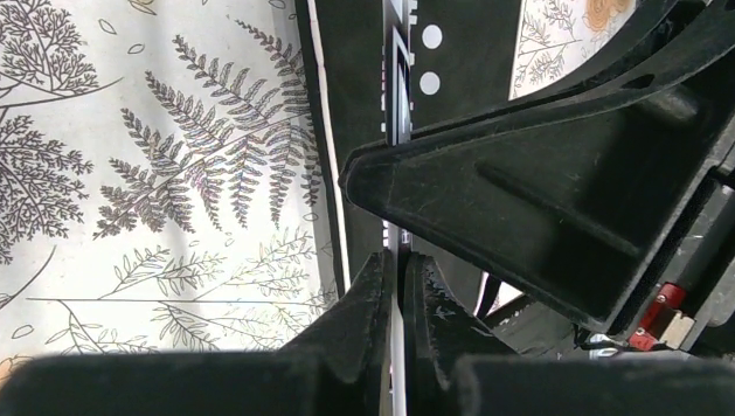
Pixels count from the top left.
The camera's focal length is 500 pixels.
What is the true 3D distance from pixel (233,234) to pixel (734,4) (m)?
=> 0.218
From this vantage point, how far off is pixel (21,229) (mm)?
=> 200
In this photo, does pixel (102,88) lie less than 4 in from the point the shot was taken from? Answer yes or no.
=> no
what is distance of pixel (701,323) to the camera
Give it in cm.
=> 12.2
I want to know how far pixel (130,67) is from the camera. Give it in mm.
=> 209
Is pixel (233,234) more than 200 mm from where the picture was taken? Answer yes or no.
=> yes
